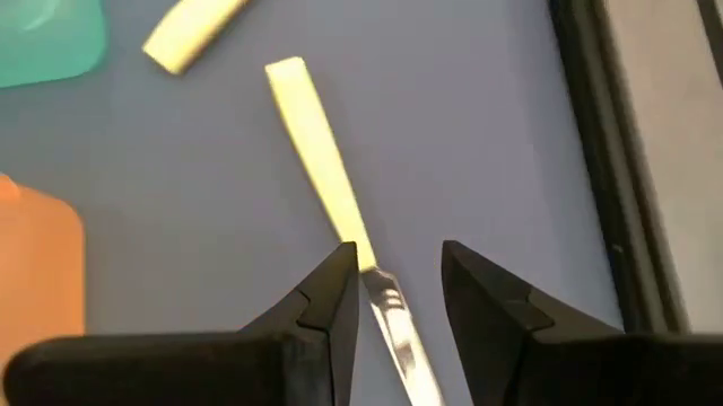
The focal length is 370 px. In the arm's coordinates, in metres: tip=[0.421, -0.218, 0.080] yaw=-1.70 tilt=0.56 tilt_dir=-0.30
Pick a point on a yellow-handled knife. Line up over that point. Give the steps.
Yellow-handled knife: pixel (289, 78)
Where the gripper would land: (365, 269)
Gap right in the picture ≈ -0.039 m
Gap up in the picture ≈ 0.092 m
Picture right, in the arm's axes = (cos(yaw), sin(yaw)) = (cos(-1.70), sin(-1.70)) = (-0.129, -0.992)
Picture up, in the arm's axes = (-sin(yaw), cos(yaw)) = (0.992, -0.129)
Move = gap right × picture right + gap up × picture up = -0.039 × (-0.129, -0.992) + 0.092 × (0.992, -0.129) = (0.096, 0.027) m
New position = tip + move = (0.421, -0.218) + (0.096, 0.027) = (0.517, -0.191) m
Distance to move = √(0.096² + 0.027²) = 0.100 m
Lined up before moving (within 0.02 m)? 0.100 ≥ 0.02, so no
